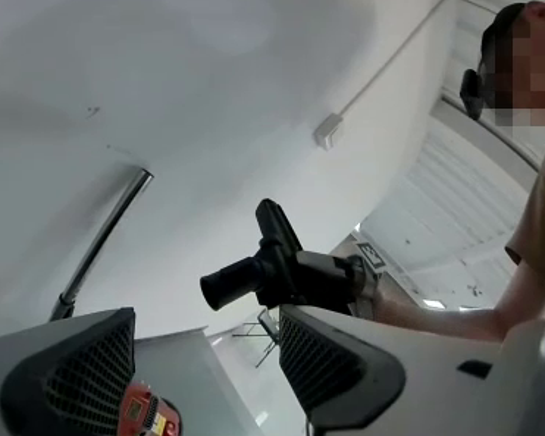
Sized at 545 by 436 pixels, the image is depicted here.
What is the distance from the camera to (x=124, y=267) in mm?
523

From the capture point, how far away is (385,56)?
25.52 inches

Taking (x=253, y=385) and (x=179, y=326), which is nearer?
(x=179, y=326)

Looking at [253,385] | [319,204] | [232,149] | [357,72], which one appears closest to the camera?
[232,149]

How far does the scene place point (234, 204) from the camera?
25.91 inches

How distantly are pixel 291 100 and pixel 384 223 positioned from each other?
438.7cm

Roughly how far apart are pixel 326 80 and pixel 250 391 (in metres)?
2.550

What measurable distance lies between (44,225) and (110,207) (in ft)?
0.457

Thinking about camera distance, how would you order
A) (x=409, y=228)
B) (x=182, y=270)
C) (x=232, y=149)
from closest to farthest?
(x=232, y=149) < (x=182, y=270) < (x=409, y=228)

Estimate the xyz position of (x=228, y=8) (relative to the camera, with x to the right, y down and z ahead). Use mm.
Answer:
(-47, -330, 259)

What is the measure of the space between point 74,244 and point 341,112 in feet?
2.777

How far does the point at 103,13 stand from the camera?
0.154m

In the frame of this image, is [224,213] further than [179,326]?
No

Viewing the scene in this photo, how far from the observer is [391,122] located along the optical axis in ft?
3.545

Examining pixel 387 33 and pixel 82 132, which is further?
pixel 387 33

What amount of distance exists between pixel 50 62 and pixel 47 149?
0.435 ft

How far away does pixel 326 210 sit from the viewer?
4.306ft

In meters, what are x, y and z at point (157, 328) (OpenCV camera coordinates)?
(-0.593, 0.628, 1.049)

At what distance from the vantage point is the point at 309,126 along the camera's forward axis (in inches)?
24.84

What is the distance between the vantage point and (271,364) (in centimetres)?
252.6

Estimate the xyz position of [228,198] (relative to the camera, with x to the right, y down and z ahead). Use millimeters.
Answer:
(-123, -54, 617)

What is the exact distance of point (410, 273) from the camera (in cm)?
489.5

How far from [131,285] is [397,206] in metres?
3.812
